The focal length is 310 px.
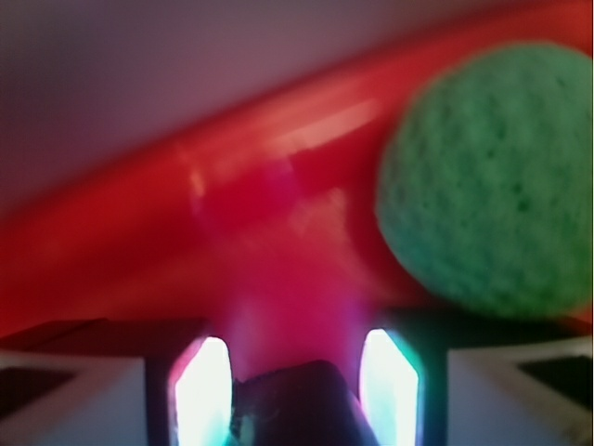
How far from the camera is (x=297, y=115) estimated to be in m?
0.080

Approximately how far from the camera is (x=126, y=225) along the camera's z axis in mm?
81

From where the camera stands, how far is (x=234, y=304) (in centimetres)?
8.0

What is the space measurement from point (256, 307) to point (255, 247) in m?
0.016

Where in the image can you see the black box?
(295,403)

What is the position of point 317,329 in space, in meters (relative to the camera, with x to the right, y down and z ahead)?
(0.009, 0.027, 0.080)

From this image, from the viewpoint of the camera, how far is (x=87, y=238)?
81 millimetres

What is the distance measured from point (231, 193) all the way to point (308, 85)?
3.5 centimetres

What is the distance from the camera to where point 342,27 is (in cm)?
8.0

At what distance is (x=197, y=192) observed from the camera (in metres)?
0.080

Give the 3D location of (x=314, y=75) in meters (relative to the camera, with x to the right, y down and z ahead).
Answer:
(0.008, -0.040, 0.080)

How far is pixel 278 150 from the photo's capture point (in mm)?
80

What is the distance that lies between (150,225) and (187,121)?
0.029 meters

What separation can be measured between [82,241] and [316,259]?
0.063 m

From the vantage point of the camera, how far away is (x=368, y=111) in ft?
0.260
